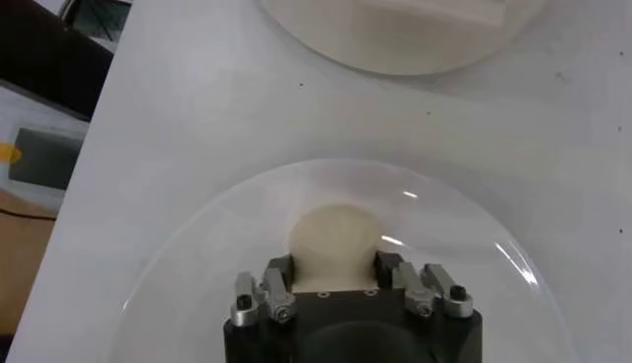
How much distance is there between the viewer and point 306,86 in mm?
276

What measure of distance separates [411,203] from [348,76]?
12.2 cm

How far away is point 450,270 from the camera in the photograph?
24.7cm

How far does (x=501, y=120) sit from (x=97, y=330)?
0.359 m

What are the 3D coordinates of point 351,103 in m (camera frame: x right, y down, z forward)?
(0.027, -0.072, 0.277)

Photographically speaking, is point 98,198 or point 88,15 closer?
point 98,198

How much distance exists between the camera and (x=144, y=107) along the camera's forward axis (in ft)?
0.845

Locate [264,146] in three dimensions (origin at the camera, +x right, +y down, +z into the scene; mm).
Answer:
(-44, -33, 262)

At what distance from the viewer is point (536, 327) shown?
238 mm

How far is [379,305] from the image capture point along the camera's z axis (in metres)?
0.154

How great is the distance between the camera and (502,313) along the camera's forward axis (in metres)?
0.241

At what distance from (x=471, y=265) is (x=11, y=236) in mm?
1194

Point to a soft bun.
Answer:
[334, 240]

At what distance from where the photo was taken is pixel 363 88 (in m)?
0.280

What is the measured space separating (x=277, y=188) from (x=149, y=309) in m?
0.117

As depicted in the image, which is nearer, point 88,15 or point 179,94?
point 179,94

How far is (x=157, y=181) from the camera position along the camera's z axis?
24.8 cm

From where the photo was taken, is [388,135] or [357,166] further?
[388,135]
